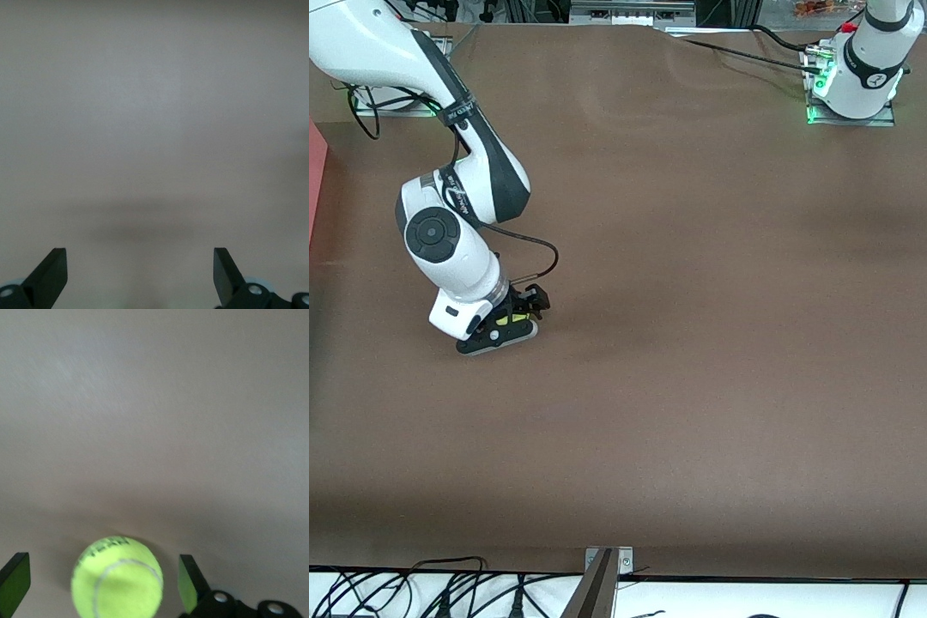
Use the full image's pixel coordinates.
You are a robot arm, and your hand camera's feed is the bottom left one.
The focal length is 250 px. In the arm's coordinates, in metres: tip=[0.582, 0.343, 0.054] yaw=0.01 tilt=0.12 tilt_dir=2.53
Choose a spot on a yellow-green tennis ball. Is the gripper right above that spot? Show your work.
Yellow-green tennis ball: pixel (117, 578)
Spot straight below the gripper: (111, 545)
Error right in the image ≈ 0.007 m
Error up in the image ≈ -0.017 m
Image right, in the arm's axes = (cos(yaw), sin(yaw)) = (cos(0.01), sin(0.01)) = (1.000, 0.010)
Image up, in the arm's axes = (-sin(yaw), cos(yaw)) = (-0.010, 1.000)
Move = error right × image right + error up × image up = 0.007 × (1.000, 0.010) + (-0.017) × (-0.010, 1.000) = (0.007, -0.017) m
Target = tip + move = (0.582, 0.343) + (0.007, -0.017) = (0.589, 0.326) m
Length of the move = √(0.007² + (-0.017)²) = 0.018 m
Lined up (within 0.02 m)? 0.018 < 0.02, so yes
